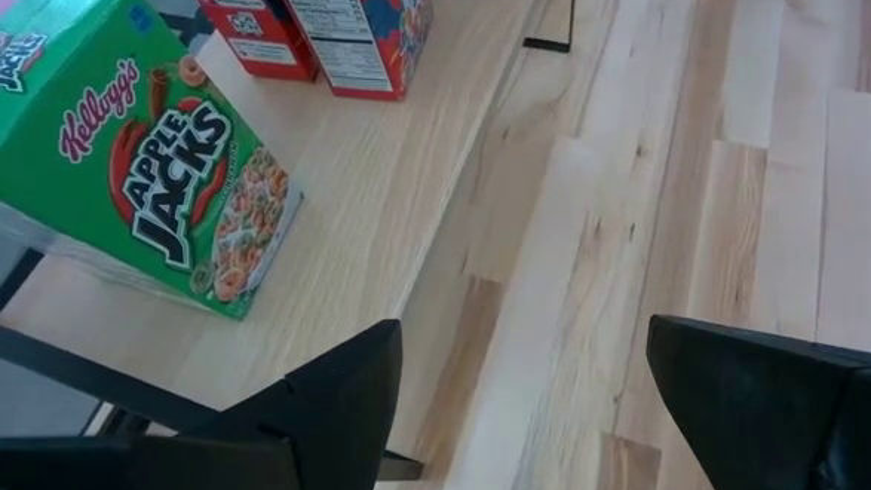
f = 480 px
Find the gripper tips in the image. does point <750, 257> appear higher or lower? higher
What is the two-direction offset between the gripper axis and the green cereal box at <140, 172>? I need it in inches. left 4.8 inches; up 1.1 inches
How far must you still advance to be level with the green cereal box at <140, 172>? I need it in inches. about 2.3 inches
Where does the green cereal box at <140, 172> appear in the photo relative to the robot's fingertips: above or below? above
